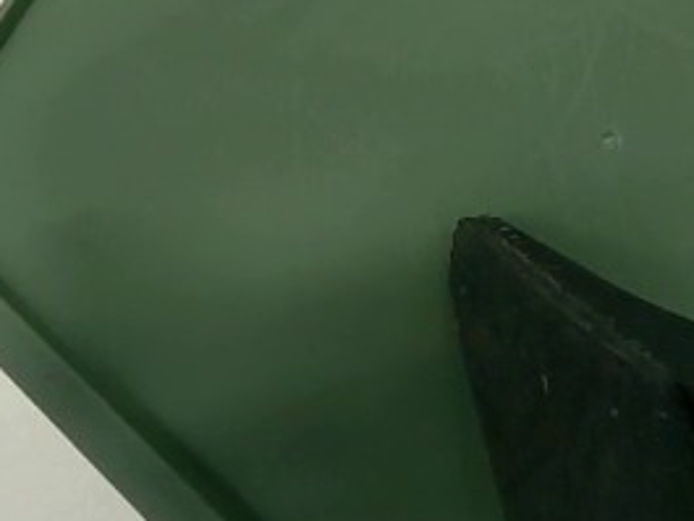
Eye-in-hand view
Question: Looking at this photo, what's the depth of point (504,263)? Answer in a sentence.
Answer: Point (504,263) appears at a camera distance of 5.3 in.

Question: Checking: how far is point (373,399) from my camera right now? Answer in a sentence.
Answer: The image puts point (373,399) at a depth of 6.2 in.

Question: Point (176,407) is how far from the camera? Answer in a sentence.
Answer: The z-distance from the camera to point (176,407) is 6.5 in.

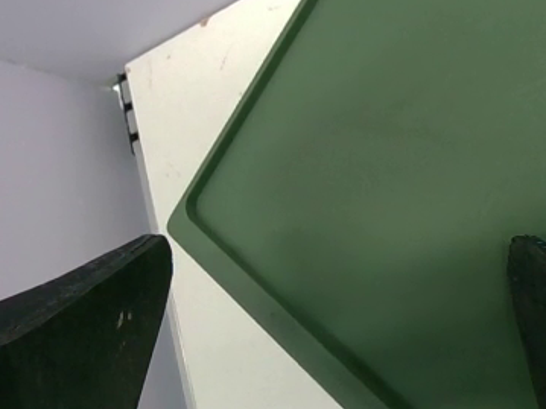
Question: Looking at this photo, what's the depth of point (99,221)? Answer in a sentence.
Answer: Point (99,221) appears at a camera distance of 20.4 in.

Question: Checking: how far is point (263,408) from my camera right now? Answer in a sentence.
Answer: The image puts point (263,408) at a depth of 17.6 in.

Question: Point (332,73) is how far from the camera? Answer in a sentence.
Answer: The z-distance from the camera to point (332,73) is 6.7 in.

